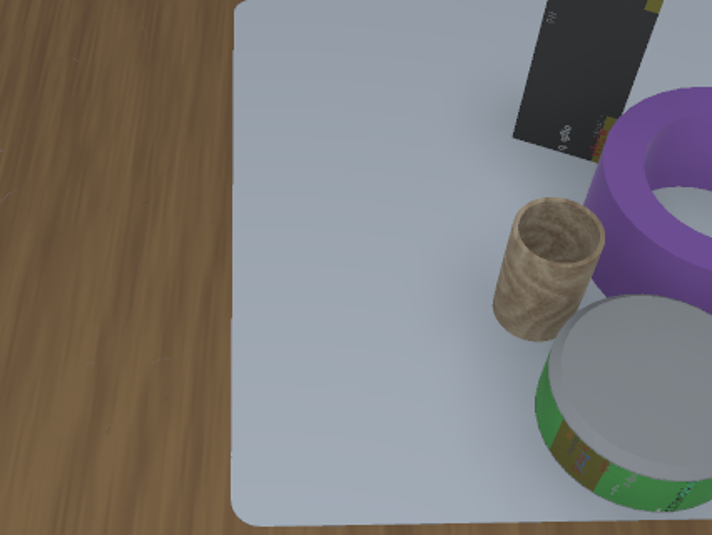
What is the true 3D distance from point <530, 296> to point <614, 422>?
2.6 inches.

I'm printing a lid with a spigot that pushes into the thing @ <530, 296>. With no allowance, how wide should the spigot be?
1.3 inches.

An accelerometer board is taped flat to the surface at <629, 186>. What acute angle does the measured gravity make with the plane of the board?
90 deg.

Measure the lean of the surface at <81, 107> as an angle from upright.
90 deg.

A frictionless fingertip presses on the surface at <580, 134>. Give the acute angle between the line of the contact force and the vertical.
90 deg.

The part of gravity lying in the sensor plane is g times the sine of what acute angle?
38 deg.

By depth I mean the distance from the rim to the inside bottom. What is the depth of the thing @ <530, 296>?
2.0 inches.

